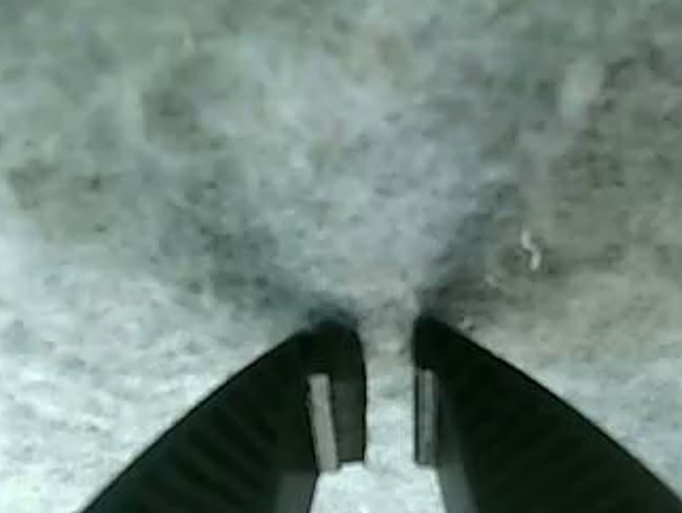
range to pixel (564, 56): 9 cm
distance pixel (647, 119) to pixel (270, 310): 6 cm
pixel (299, 172) camera range: 11 cm
point-to-point distance pixel (564, 56)–pixel (299, 172): 3 cm
z offset pixel (20, 427) from pixel (416, 79): 7 cm
pixel (534, 68) z distance from camera: 9 cm
pixel (647, 119) camera depth: 10 cm
depth at pixel (270, 310): 13 cm
